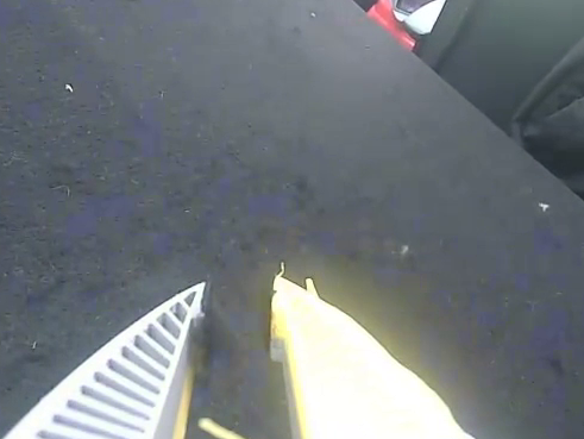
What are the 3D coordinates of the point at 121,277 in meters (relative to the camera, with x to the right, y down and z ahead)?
(-0.074, 0.025, 0.235)

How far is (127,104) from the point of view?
1.014 feet

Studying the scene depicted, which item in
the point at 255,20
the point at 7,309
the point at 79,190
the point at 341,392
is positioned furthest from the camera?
the point at 255,20

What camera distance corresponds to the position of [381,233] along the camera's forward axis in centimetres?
31.7

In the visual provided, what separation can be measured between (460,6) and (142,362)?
641mm

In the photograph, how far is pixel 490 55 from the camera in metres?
0.618

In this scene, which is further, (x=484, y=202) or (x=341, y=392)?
(x=484, y=202)

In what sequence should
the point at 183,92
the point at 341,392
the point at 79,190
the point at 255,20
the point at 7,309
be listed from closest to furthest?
the point at 341,392, the point at 7,309, the point at 79,190, the point at 183,92, the point at 255,20

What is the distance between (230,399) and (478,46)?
1.788 ft

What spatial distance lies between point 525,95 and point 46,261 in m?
0.535

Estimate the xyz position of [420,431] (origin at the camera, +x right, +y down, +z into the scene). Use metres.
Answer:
(0.020, 0.033, 0.085)

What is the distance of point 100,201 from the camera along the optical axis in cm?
25.7

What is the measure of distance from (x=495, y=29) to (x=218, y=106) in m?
0.406

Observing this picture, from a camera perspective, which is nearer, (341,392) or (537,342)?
(341,392)

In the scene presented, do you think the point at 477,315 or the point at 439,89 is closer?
the point at 477,315

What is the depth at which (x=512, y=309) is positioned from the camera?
12.46 inches

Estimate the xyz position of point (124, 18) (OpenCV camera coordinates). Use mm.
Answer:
(-115, -137, 365)

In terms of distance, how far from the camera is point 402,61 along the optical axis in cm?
47.8

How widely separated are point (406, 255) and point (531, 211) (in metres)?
0.136

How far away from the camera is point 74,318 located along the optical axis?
21.5 centimetres

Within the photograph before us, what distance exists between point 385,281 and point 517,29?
422 millimetres

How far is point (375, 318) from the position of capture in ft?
0.896

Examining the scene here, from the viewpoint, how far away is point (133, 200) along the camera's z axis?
0.265m
